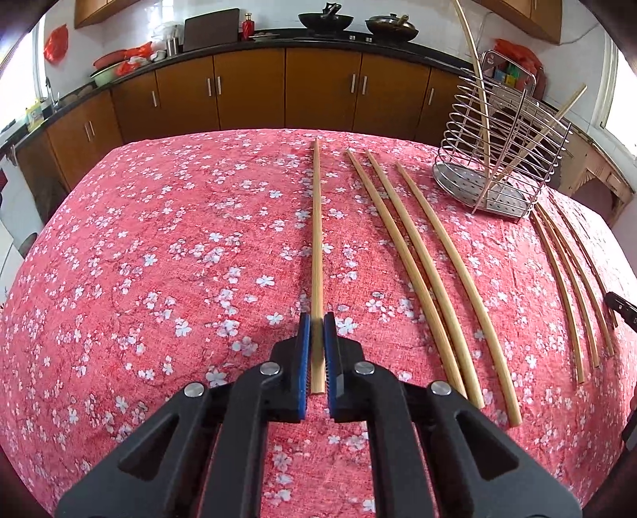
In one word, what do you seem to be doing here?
Sorting
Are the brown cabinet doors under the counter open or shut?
The brown cabinet doors under the counter are shut.
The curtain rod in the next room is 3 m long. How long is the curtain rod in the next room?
The curtain rod in the next room is 3 m long.
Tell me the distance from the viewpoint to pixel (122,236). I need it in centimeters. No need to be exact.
16 centimetres
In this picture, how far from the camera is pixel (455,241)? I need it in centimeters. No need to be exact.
18 centimetres
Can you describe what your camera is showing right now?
Your black gripper is over a table with a red floral cloth, where long wooden sticks lie near a wire metal rack, with kitchen cabinets and a counter behind.
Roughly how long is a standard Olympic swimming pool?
A standard Olympic swimming pool is 50 metres long.
